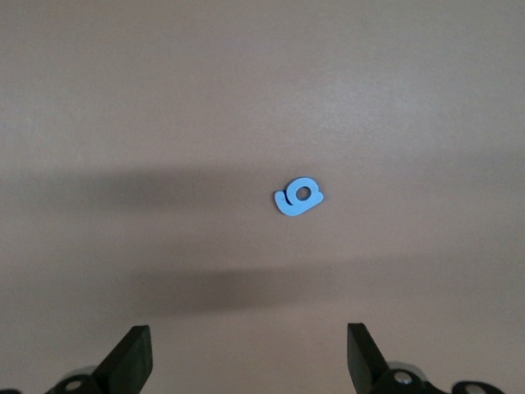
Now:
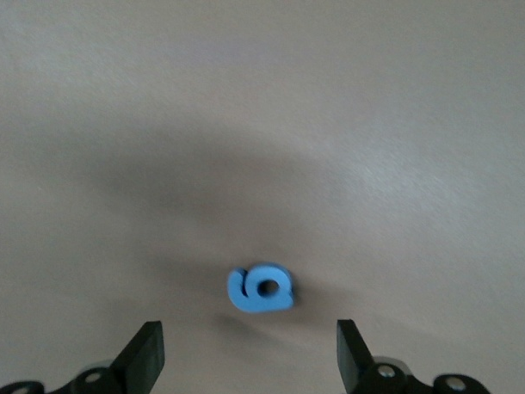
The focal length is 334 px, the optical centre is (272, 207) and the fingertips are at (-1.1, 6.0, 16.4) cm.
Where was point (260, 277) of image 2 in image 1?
[296, 188]
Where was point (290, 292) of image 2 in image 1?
[319, 189]
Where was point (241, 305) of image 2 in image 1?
[290, 212]
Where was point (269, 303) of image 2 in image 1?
[307, 202]
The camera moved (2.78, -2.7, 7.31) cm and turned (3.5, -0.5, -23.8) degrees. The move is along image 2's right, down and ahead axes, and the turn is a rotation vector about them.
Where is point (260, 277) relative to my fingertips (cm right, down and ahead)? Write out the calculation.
Same point in image 1: (296, 188)
Lens distortion: small
With the camera's turn undone = (296, 188) rotated by (-3.5, 0.5, 23.8) degrees = (300, 220)
Parallax in y = 220 − 277 = -57 px
Pixels from centre = 220 − 207 = 13 px
Depth = (focal length × move down − pixels from centre × move ahead) / parallax = (334 × (-2.7) − 13 × 7.31) / (-57) = (-901.8 − 95.03) / (-57) = -996.83 / (-57) = 17.5 cm
Right of the camera = (x − centre x) × depth / focal length = (260 − 272) × 17.5 / 334 = -0.6 cm
Down from the camera = (y − centre y) × depth / focal length = (277 − 207) × 17.5 / 334 = 3.7 cm
Offset = (right, down, depth) − fingertips = (-0.6, 3.7, 17.5) − (-1.1, 6.0, 16.4) = (0.5, -2.3, 1.1) cm
Is that point where the fingertips would close? no
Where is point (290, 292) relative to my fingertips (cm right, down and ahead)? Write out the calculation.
Same point in image 1: (319, 189)
Lens distortion: small
With the camera's turn undone = (319, 189) rotated by (-3.5, 0.5, 23.8) degrees = (321, 230)
Parallax in y = 230 − 292 = -62 px
Pixels from centre = 230 − 207 = 23 px
Depth = (focal length × move down − pixels from centre × move ahead) / parallax = (334 × (-2.7) − 23 × 7.31) / (-62) = (-901.8 − 168.13) / (-62) = -1069.93 / (-62) = 17.3 cm
Right of the camera = (x − centre x) × depth / focal length = (290 − 272) × 17.3 / 334 = 0.9 cm
Down from the camera = (y − centre y) × depth / focal length = (292 − 207) × 17.3 / 334 = 4.4 cm
Offset = (right, down, depth) − fingertips = (0.9, 4.4, 17.3) − (-1.1, 6.0, 16.4) = (2.0, -1.6, 0.9) cm
Is that point where the fingertips would close? maybe
